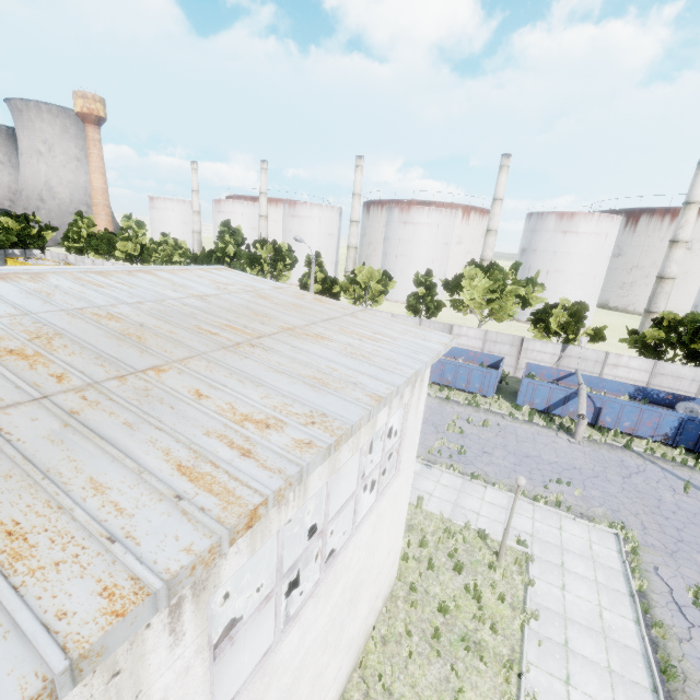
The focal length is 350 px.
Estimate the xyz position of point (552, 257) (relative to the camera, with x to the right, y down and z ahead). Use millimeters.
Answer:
(30778, -14020, 53094)

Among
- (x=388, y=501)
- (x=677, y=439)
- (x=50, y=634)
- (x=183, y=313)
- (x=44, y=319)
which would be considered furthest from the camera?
(x=677, y=439)

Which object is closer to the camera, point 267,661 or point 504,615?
point 267,661

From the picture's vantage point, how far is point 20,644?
1.77 m

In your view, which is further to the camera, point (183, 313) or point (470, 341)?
point (470, 341)

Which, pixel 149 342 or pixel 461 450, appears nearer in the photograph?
pixel 149 342

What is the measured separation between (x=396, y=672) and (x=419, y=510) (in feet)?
19.7

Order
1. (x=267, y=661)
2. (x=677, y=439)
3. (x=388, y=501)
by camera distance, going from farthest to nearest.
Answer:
(x=677, y=439) → (x=388, y=501) → (x=267, y=661)

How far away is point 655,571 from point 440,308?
28959mm

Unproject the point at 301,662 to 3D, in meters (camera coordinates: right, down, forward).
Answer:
(-0.77, 4.95, 5.55)

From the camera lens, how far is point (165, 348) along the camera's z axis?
5.33 meters

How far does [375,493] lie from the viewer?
7.52 meters

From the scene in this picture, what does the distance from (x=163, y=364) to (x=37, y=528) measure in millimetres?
2711

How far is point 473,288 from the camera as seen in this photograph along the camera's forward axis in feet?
111

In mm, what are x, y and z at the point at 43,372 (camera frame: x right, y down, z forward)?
(-3609, 264, 4117)

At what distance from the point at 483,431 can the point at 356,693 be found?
1553 cm

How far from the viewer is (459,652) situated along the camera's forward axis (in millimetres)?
9398

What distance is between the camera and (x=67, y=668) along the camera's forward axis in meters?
1.73

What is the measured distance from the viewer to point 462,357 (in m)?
29.9

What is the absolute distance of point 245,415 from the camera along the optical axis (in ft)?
13.3

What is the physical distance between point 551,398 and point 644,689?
17010 millimetres

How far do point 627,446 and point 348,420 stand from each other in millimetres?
23510

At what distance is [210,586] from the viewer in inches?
126
